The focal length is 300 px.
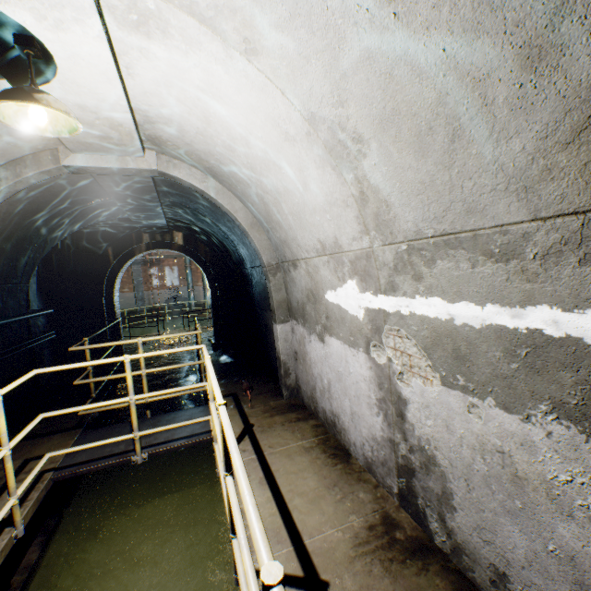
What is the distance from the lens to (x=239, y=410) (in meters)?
4.61

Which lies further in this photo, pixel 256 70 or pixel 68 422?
pixel 68 422

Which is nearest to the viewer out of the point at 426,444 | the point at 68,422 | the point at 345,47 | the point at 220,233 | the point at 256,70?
the point at 345,47

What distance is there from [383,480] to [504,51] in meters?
3.13

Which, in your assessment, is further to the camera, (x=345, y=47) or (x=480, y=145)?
(x=345, y=47)

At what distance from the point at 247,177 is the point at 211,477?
4.43m

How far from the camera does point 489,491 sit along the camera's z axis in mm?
1734

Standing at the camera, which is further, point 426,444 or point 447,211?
point 426,444

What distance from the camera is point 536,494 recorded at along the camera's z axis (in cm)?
149

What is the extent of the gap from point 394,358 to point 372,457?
120cm

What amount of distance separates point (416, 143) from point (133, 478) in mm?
5831

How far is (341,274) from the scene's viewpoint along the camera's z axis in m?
2.96

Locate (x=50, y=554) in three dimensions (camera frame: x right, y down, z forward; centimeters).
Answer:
(-275, 291, 332)

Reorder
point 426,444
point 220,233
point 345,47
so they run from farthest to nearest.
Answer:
point 220,233, point 426,444, point 345,47

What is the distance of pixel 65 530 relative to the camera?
3.64 metres

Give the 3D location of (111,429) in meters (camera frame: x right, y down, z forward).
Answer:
(-2.70, 1.97, 4.34)

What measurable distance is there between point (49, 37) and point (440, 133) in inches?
100

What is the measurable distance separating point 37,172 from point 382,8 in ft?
13.8

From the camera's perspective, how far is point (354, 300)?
2.84 metres

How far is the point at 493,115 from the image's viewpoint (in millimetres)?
1222

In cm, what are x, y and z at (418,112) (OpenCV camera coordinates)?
(61, -91, 147)

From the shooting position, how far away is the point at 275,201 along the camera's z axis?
3.53m

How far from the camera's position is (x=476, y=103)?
49.2 inches
